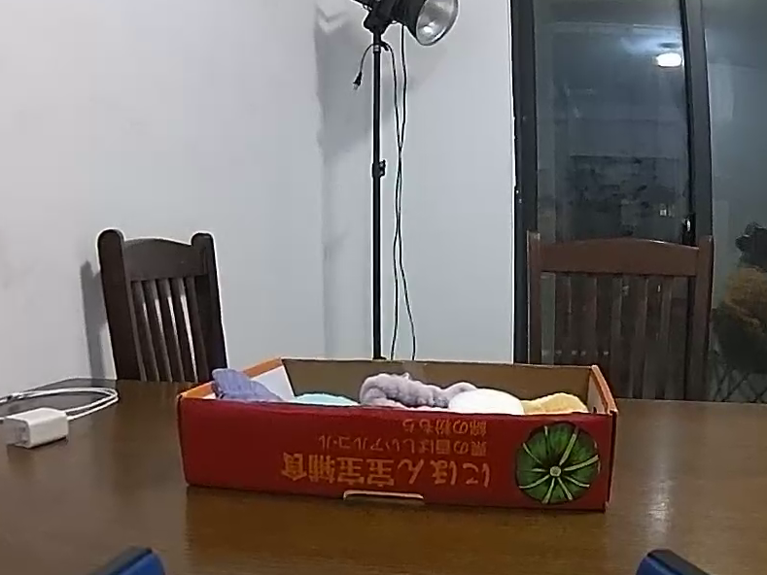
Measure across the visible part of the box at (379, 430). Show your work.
Physical span ≈ 32.3 cm
Edge pixels: (178, 422), (614, 440)
Span in pixels = √((614 - 178)² + (440 - 422)²) = 436 px
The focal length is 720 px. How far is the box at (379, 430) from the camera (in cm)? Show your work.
Depth = focal length × physical span / span in pixels = 720 × 32.3 / 436 = 53.3 cm
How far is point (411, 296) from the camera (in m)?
2.25
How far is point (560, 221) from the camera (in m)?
2.25
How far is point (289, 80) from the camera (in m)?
1.92
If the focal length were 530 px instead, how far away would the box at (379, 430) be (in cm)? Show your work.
Depth = focal length × physical span / span in pixels = 530 × 32.3 / 436 = 39.3 cm
